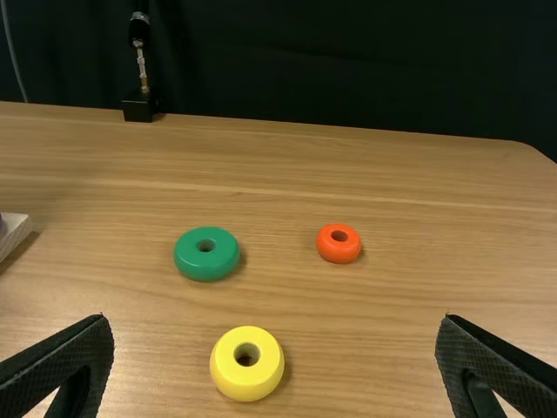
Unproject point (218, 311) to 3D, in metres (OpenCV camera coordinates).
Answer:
(-0.044, 0.082, 0.273)

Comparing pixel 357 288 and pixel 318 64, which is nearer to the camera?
pixel 357 288

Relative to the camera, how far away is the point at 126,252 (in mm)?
319

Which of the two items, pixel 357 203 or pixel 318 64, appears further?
pixel 318 64

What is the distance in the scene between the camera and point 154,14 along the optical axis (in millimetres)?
620

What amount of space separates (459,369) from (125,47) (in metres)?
0.749

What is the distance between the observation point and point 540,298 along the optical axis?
309mm

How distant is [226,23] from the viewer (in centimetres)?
62.3

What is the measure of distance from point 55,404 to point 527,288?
379mm

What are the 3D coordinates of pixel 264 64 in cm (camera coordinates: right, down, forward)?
(-1.7, -28.5, 66.0)

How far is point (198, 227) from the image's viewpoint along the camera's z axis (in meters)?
0.356

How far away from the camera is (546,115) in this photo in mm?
683

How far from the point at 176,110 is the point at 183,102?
24 mm

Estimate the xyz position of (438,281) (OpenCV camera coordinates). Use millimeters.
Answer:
(156, 67, 317)

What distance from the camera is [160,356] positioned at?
238 millimetres

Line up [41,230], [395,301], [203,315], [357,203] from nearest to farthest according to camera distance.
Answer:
[203,315] < [395,301] < [41,230] < [357,203]

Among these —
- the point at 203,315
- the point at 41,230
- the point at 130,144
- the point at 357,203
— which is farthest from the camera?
the point at 130,144

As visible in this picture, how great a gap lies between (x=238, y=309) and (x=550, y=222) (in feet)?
1.312

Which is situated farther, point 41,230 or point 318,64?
point 318,64

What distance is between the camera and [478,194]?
0.452 m

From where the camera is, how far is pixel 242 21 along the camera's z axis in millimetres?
619

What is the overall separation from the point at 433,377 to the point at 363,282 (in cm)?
9.4

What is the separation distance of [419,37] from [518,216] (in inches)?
15.17
